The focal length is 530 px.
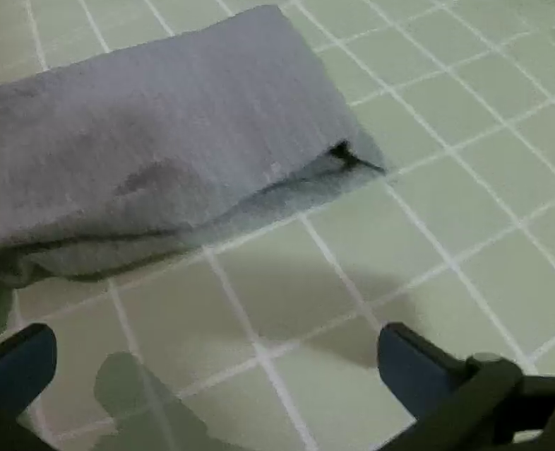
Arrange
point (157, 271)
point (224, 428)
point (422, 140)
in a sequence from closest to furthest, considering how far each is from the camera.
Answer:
point (224, 428) → point (157, 271) → point (422, 140)

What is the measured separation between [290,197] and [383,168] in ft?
0.136

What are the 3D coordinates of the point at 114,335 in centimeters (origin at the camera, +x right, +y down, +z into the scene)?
(-5.5, 3.8, 17.2)

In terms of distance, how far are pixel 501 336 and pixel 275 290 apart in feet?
0.263

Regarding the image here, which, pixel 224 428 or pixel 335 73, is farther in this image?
pixel 335 73

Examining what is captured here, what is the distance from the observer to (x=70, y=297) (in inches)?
7.12

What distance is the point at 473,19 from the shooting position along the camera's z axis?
0.286 metres

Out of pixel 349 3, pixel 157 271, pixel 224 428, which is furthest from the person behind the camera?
pixel 349 3

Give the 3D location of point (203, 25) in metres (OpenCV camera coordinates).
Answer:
(-0.042, -0.116, 0.290)

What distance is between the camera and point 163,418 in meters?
0.154

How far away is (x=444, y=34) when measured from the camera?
27.5 cm

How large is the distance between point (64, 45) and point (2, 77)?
43 mm

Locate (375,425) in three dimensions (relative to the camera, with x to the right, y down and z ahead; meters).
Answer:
(0.030, 0.060, 0.150)

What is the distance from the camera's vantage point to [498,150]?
218 mm

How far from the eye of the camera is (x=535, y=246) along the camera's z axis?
0.615 feet

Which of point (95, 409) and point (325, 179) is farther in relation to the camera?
point (325, 179)

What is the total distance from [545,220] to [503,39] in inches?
5.21

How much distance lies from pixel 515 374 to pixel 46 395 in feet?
0.465

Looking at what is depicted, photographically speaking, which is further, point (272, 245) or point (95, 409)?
point (272, 245)

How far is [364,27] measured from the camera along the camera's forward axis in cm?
28.2

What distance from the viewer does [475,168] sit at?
21.3cm

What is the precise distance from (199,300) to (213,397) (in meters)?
0.036

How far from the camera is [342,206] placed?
0.666ft
